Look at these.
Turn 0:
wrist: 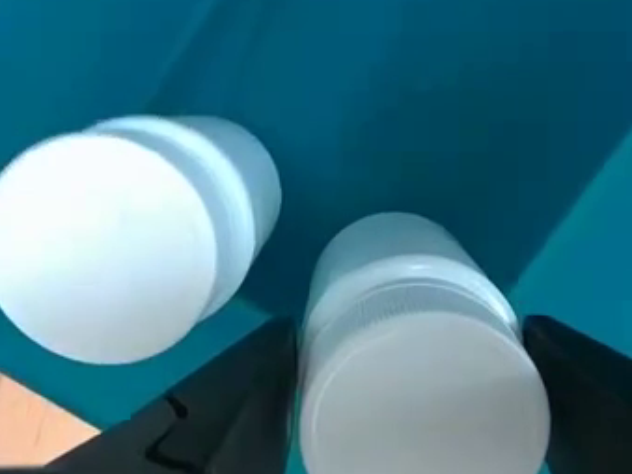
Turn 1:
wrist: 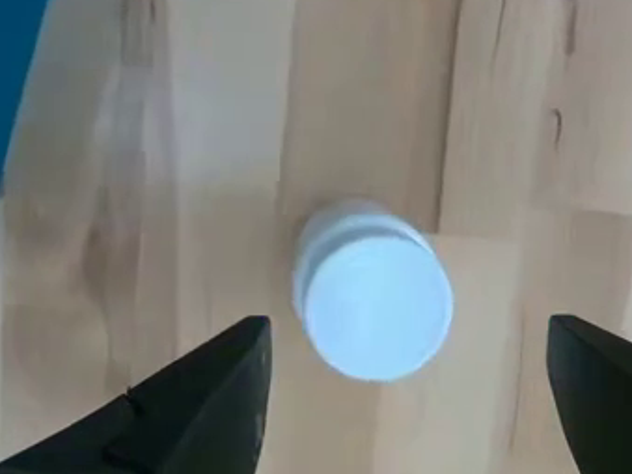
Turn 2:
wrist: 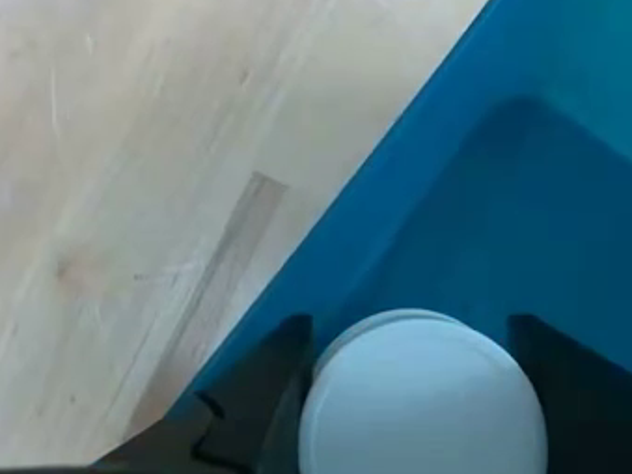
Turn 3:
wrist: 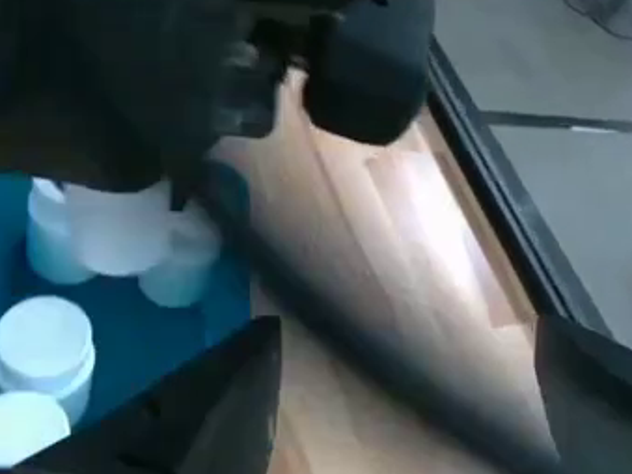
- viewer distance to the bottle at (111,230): 24 centimetres
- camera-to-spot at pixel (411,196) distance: 49 centimetres
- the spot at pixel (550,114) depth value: 239 centimetres
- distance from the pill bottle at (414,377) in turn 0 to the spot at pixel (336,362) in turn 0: 1 centimetre
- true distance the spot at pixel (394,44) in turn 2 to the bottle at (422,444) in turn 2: 14 centimetres
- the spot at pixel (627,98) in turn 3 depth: 272 centimetres
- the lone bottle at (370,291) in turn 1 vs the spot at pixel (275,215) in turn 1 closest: the lone bottle at (370,291) in turn 1
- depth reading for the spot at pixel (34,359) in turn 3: 25 centimetres
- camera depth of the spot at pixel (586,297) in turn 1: 22 centimetres
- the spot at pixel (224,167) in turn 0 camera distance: 10 centimetres
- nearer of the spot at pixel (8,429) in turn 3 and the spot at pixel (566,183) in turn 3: the spot at pixel (8,429) in turn 3
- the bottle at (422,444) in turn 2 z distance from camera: 7 centimetres
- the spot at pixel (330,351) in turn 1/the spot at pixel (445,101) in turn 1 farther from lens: the spot at pixel (445,101) in turn 1
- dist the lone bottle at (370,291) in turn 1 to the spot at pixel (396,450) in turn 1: 11 centimetres
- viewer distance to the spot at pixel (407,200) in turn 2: 17 centimetres
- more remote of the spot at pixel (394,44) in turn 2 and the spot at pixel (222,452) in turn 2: the spot at pixel (394,44) in turn 2
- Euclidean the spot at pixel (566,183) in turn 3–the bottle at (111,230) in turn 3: 213 centimetres
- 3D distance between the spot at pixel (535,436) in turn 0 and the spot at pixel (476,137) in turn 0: 9 centimetres
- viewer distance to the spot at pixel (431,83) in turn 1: 20 centimetres
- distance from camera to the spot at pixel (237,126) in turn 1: 20 centimetres
